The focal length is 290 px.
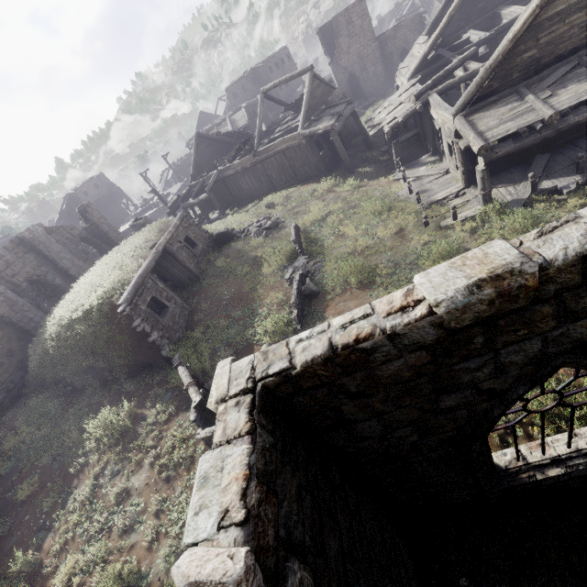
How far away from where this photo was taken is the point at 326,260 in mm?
13828

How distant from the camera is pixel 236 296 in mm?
13891

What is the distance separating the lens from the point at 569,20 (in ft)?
33.8

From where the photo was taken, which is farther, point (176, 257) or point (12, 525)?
point (176, 257)

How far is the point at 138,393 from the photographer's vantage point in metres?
11.0

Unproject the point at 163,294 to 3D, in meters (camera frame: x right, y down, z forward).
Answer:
(-5.70, 0.06, 12.89)

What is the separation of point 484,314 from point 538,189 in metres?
13.2

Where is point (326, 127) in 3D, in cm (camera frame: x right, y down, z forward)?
(218, -1108, 1964)

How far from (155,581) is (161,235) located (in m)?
13.3

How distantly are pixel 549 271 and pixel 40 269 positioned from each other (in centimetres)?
2226

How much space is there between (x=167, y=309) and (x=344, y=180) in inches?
587

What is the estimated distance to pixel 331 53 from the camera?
41.1 m

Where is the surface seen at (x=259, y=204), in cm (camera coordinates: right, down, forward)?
(-278, -716, 2375)

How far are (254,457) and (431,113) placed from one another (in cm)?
1864

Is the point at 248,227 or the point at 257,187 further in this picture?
the point at 257,187

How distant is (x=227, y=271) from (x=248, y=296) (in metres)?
2.75

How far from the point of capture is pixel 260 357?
2.87m

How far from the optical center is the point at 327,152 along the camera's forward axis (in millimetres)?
22844

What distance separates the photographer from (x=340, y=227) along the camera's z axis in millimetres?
15602

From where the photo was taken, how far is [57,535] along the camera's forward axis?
25.8ft

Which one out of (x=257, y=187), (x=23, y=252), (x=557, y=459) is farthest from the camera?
(x=257, y=187)

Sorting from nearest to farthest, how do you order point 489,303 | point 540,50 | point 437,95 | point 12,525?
point 489,303
point 12,525
point 540,50
point 437,95

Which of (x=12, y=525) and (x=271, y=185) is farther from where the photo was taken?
(x=271, y=185)
